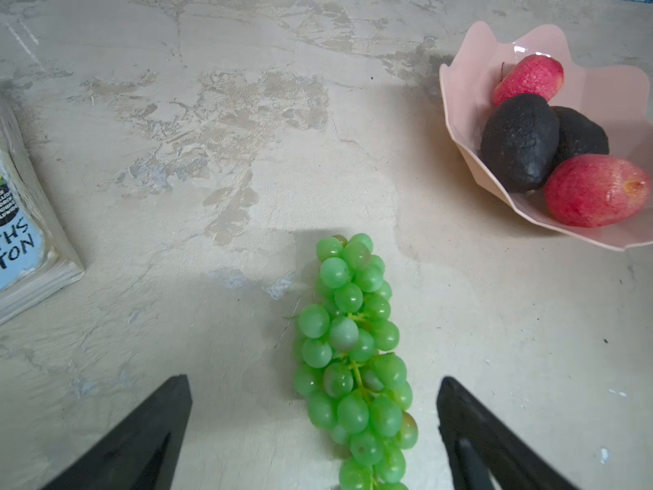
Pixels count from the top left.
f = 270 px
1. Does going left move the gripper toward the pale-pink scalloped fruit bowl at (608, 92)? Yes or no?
no
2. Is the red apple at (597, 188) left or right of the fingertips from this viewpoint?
right
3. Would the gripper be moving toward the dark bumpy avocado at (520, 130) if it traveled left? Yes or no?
no
